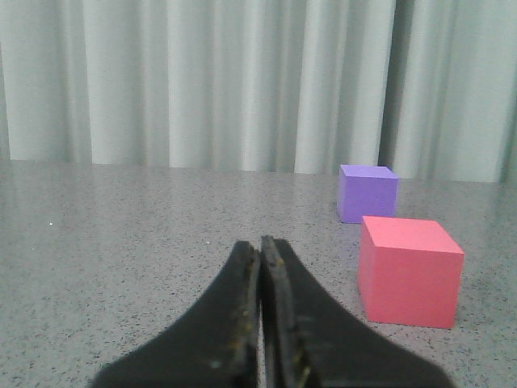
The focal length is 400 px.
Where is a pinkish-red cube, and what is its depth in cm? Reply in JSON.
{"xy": [409, 271], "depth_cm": 28.0}
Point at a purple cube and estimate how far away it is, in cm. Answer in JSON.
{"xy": [367, 193], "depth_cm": 47.4}
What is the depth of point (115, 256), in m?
0.381
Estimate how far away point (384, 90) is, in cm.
67.6
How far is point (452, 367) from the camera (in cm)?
25.1
